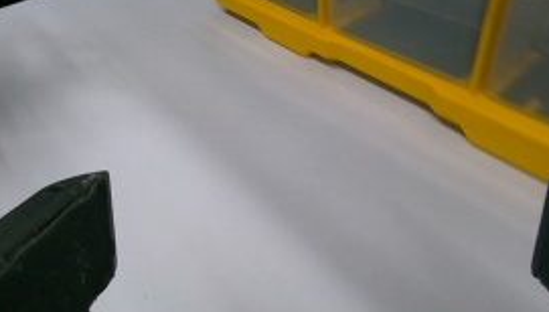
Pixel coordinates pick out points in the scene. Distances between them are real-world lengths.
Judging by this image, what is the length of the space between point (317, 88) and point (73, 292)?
24.9cm

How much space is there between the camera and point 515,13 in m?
0.205

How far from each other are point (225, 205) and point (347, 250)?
0.228 feet

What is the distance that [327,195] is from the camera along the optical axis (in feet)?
0.771

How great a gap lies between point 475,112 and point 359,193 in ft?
0.254

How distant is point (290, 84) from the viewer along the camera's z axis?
31.3 cm

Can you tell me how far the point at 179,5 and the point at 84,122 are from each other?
18.0 centimetres

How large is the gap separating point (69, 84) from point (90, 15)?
12.6 cm

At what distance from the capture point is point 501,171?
9.16 inches

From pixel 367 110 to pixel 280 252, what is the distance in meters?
0.118

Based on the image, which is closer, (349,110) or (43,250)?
(43,250)

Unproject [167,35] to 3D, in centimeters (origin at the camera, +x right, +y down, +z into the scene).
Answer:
(-9.4, -10.6, 38.7)

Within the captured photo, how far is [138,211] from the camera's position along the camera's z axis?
24.2 centimetres

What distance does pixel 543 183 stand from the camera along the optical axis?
0.734 ft

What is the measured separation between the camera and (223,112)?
0.976 feet

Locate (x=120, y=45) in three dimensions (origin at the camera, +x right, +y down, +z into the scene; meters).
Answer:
(-0.134, -0.096, 0.384)

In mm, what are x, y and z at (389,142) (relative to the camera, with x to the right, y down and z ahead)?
(68, -8, 259)

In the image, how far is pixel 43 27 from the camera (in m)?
0.429

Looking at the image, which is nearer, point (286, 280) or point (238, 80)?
point (286, 280)

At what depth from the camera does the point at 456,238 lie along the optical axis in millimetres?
207

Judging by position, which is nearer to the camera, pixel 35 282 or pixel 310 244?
pixel 35 282

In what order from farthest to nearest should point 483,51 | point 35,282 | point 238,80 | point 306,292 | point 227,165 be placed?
point 238,80 → point 227,165 → point 483,51 → point 306,292 → point 35,282

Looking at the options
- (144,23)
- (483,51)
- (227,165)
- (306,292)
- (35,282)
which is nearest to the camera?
(35,282)
